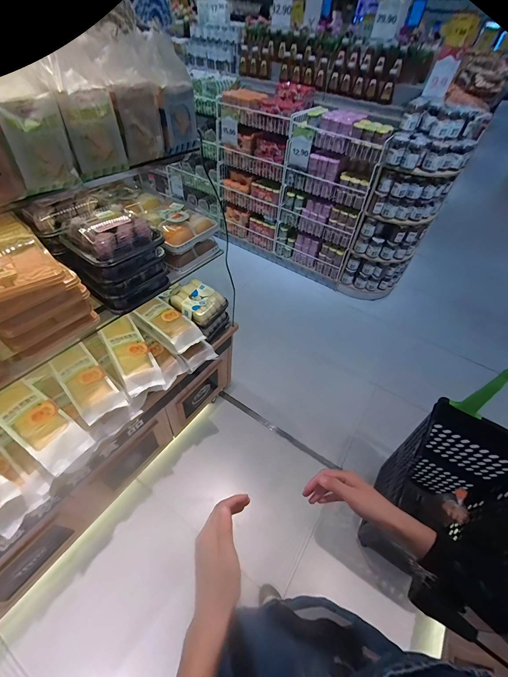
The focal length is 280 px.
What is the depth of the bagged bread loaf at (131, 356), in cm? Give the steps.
Edge pixels: (114, 320), (147, 390)
Real span ≈ 26.5 cm
Span in pixels = √((147 − 114)² + (390 − 320)²) = 77 px
Depth = focal length × real span ÷ span in pixels = 280 × 26.5 ÷ 77 = 96.4 cm
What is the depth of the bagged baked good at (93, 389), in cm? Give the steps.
Edge pixels: (68, 349), (109, 412)
Real span ≈ 23.2 cm
Span in pixels = √((109 − 68)² + (412 − 349)²) = 75 px
Depth = focal length × real span ÷ span in pixels = 280 × 23.2 ÷ 75 = 86.6 cm
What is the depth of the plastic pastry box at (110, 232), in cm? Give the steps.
Edge pixels: (71, 250), (146, 220)
Real span ≈ 20.3 cm
Span in pixels = √((146 − 71)² + (250 − 220)²) = 81 px
Depth = focal length × real span ÷ span in pixels = 280 × 20.3 ÷ 81 = 70.2 cm
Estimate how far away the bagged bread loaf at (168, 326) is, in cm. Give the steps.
Edge pixels: (141, 305), (193, 345)
Real span ≈ 24.7 cm
Span in pixels = √((193 − 141)² + (345 − 305)²) = 66 px
Depth = focal length × real span ÷ span in pixels = 280 × 24.7 ÷ 66 = 104.8 cm
